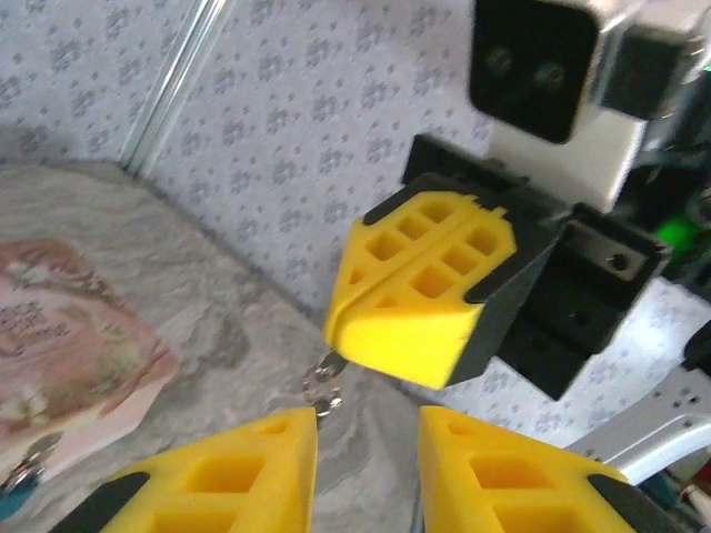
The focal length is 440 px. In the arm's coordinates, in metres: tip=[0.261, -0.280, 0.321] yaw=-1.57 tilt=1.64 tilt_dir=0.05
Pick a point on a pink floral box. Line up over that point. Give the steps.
Pink floral box: pixel (67, 355)
Spot straight below the gripper: below the image
Error right in the image ≈ -0.125 m
Error up in the image ≈ 0.197 m
Image right, in the arm's axes = (cos(yaw), sin(yaw)) = (cos(-1.57), sin(-1.57)) = (0.001, -1.000)
Image up, in the arm's axes = (-sin(yaw), cos(yaw)) = (1.000, 0.001)
Move = error right * image right + error up * image up = -0.125 * (0.001, -1.000) + 0.197 * (1.000, 0.001) = (0.197, 0.125) m
New position = tip + move = (0.261, -0.280) + (0.197, 0.125) = (0.458, -0.155) m
Distance to move = sqrt(0.197^2 + 0.125^2) = 0.233 m
Lined up before the move (within 0.02 m)? 0.233 >= 0.02, so no
